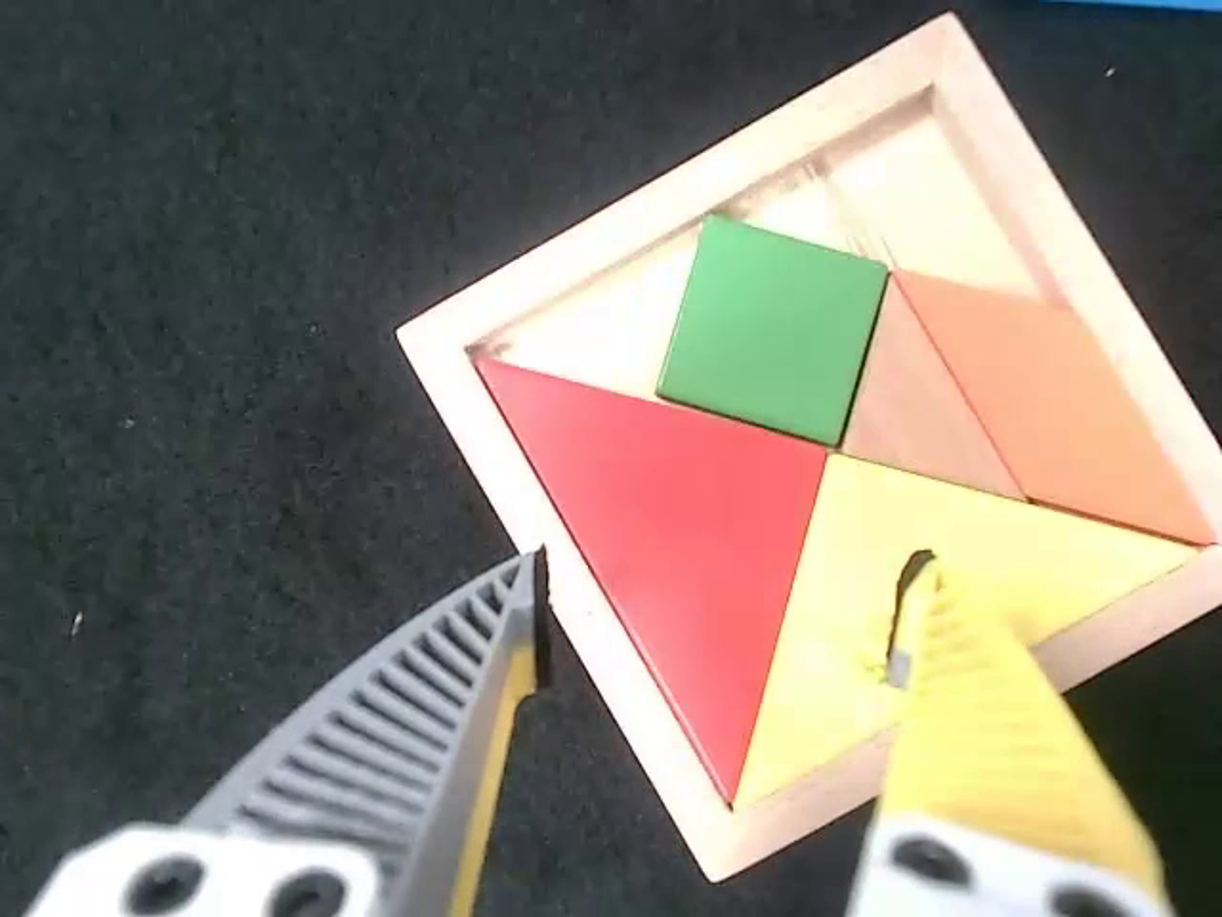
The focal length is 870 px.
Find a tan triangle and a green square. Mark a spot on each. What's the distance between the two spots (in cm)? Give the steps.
Tan triangle: pixel (917, 430), depth ≈ 16.0 cm
Green square: pixel (772, 325), depth ≈ 16.1 cm
Gap across the image ≈ 3.3 cm
Depth gap = 16.1 − 16.0 = 0.1 cm
Straight-line distance = √(gap across the image² + depth gap²) = √(3.3² + 0.1²) = 3.3 cm
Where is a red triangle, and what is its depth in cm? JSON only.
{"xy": [671, 518], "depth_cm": 16.2}
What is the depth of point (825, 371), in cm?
16.0
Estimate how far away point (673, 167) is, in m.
0.170
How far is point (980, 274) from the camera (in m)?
0.164
